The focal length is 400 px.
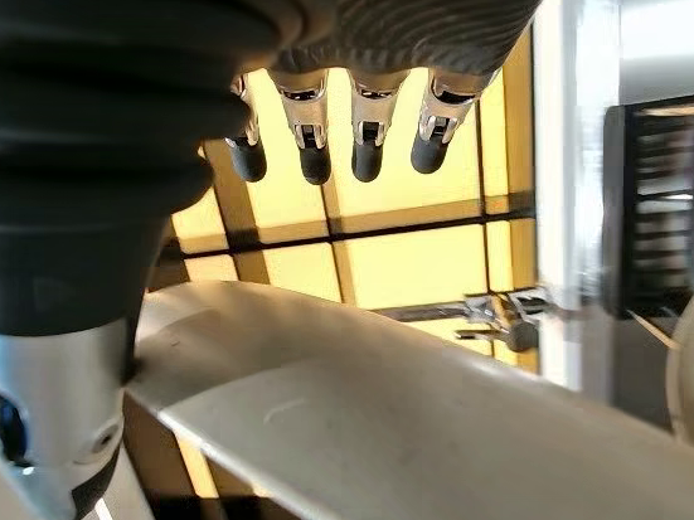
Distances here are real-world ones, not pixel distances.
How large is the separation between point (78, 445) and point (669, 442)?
4.27 inches

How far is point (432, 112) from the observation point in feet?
0.42

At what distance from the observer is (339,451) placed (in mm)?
62

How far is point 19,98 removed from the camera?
0.04 meters

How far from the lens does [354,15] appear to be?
63 millimetres

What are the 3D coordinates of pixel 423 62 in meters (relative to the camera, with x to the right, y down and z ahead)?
(0.014, -0.037, 0.079)

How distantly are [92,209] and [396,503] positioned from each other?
57 millimetres

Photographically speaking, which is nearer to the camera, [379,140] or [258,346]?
[258,346]

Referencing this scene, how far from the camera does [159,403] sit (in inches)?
2.77

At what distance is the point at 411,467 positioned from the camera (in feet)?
0.20

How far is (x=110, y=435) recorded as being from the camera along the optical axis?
2.93 inches

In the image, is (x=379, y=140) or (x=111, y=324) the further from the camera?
(x=379, y=140)

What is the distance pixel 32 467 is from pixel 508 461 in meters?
0.08

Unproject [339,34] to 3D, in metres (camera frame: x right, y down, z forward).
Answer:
(-0.001, -0.036, 0.066)

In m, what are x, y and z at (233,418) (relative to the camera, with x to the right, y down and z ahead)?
(-0.020, 0.028, 0.067)

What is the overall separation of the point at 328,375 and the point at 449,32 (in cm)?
6.3

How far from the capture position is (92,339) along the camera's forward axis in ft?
0.20

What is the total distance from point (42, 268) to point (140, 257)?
13 mm

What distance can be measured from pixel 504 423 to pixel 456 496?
1.7cm

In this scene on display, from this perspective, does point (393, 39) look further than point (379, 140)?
No

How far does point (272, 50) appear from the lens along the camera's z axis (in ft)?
0.19
